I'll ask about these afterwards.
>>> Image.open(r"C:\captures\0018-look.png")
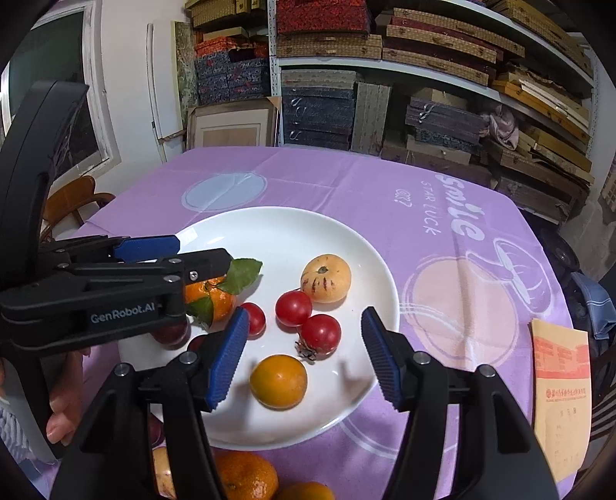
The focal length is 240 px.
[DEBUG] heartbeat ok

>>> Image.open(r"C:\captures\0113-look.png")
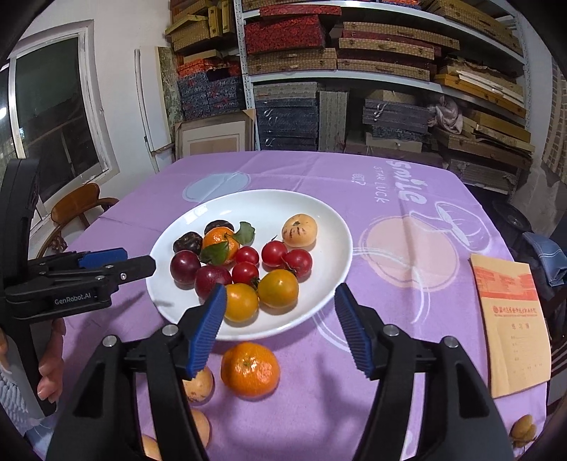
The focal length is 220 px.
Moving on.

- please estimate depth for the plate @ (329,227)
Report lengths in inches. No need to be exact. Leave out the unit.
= 11
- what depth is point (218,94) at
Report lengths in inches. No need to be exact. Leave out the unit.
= 50
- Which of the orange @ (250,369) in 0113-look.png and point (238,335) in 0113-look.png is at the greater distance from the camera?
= point (238,335) in 0113-look.png
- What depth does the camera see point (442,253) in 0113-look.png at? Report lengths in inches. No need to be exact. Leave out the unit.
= 10
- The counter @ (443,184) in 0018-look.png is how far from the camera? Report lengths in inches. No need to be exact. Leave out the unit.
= 17
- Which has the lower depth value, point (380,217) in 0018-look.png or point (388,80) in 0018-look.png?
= point (380,217) in 0018-look.png
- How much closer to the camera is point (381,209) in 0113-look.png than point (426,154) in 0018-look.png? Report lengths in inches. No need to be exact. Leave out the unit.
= 25
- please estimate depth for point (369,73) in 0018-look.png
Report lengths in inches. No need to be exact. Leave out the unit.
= 37
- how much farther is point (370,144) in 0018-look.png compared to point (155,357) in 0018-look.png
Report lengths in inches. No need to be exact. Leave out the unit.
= 38
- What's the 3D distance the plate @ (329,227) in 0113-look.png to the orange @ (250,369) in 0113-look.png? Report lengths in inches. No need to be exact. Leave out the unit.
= 8
